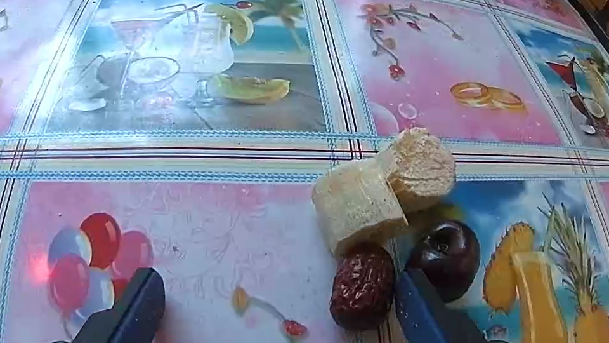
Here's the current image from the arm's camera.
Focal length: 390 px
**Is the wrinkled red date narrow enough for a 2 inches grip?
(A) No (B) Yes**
B

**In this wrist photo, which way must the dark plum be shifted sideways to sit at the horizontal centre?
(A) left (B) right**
A

